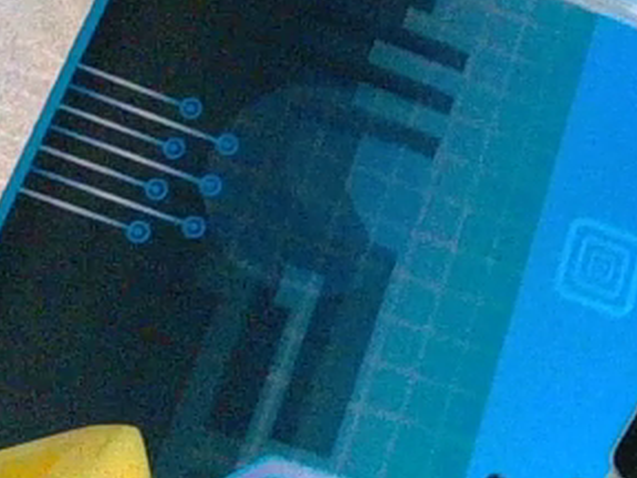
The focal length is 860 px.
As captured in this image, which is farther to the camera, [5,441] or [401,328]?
[401,328]

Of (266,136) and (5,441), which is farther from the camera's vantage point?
(266,136)

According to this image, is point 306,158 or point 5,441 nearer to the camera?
point 5,441

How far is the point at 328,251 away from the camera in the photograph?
2.396ft

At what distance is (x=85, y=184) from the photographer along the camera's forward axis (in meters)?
0.71

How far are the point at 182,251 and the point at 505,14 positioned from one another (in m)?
0.36

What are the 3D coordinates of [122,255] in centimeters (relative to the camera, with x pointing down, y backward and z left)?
(1.1, -70.9, 15.3)

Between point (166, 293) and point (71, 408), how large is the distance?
0.11 meters

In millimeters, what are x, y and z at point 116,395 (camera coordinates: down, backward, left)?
(117, -694, 152)

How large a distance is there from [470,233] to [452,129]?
0.310ft

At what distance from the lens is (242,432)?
70.2cm

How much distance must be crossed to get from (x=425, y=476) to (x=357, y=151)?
0.28 metres

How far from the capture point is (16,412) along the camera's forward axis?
0.68 meters

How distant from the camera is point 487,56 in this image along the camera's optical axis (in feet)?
2.53

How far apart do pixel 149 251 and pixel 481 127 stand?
0.30m

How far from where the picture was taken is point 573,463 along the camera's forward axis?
727 mm

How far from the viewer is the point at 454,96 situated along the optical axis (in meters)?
0.76

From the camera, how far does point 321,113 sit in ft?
2.45

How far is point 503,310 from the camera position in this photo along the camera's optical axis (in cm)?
74.0

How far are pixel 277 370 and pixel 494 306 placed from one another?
7.52 inches

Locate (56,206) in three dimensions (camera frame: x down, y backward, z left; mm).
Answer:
(-27, -708, 204)
